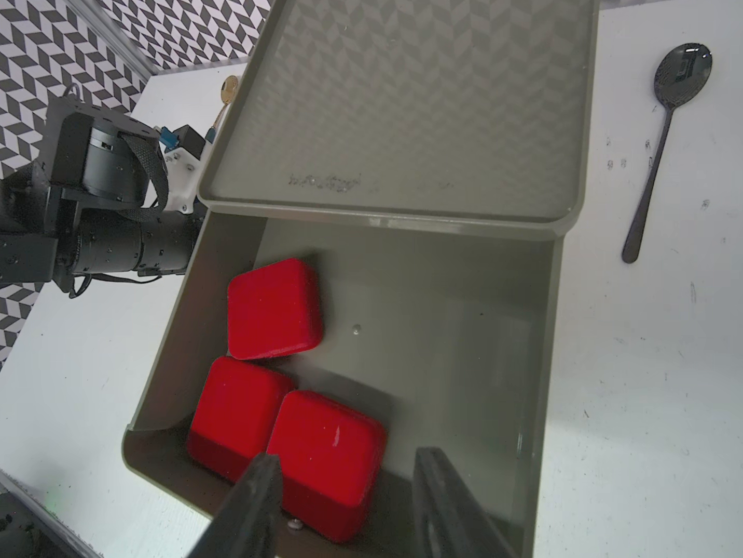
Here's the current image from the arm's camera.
Of the red box at [276, 321] and the black spoon, which is a longer way from the camera? Reply in plain English.
Between the red box at [276, 321] and the black spoon, the greater distance from the camera belongs to the black spoon.
Depth to the red case at [245, 390], please. Round it. Reply in plain English.
The distance from the camera to the red case at [245, 390] is 20cm.
Width of the red case at [245, 390] please. Round it. Reply in plain English.
The physical width of the red case at [245, 390] comes out to 5cm.
